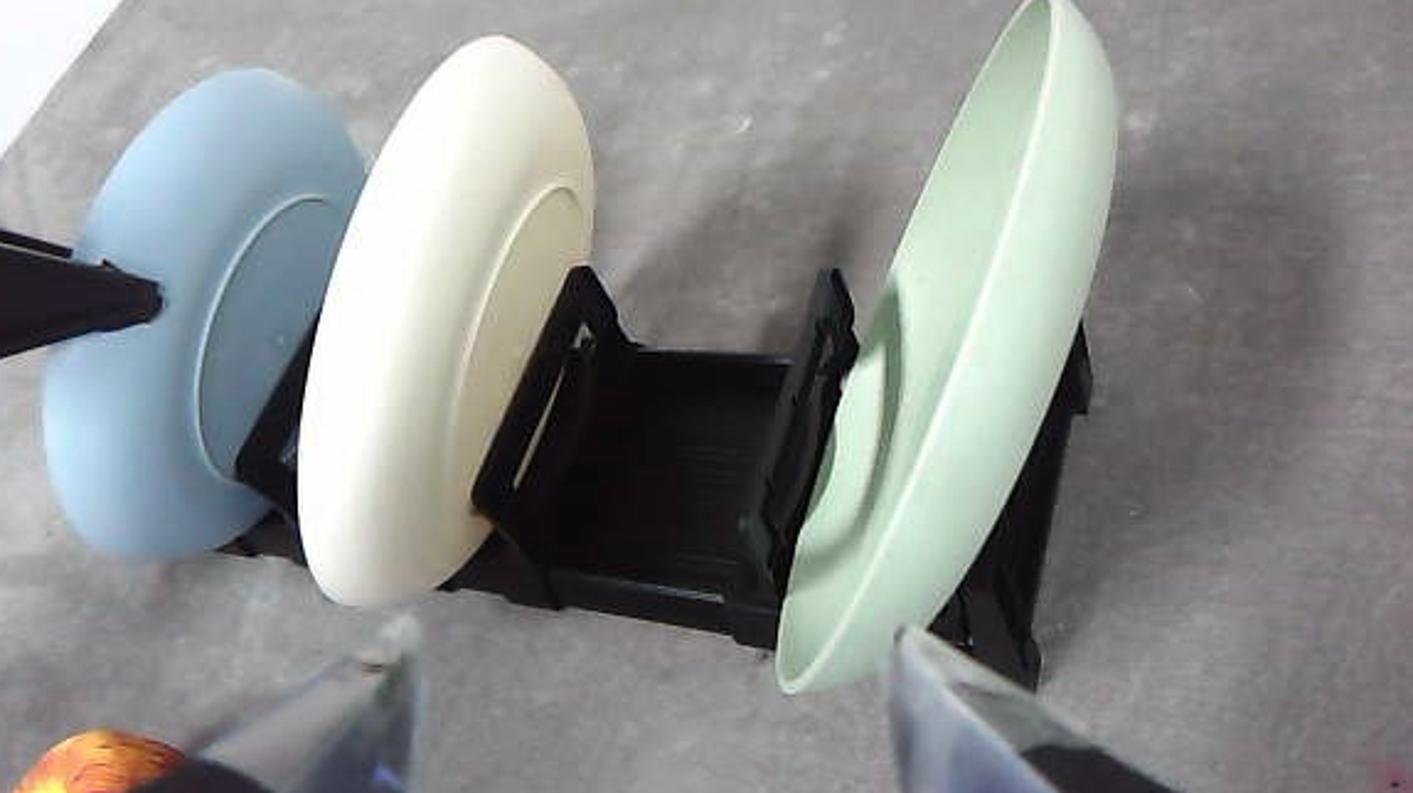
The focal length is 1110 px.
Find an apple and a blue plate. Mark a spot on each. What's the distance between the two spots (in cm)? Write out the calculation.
Apple: at (92, 767), depth ≈ 39.0 cm
Blue plate: at (225, 205), depth ≈ 37.8 cm
Difference across the image ≈ 20.0 cm
Depth difference = 39.0 - 37.8 = 1.2 cm
Straight-line distance = √(difference across the image² + depth difference²) = √(20.0² + 1.2²) = 20.0 cm
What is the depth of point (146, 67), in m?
0.84
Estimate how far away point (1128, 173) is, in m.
0.43
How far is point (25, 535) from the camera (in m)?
0.59
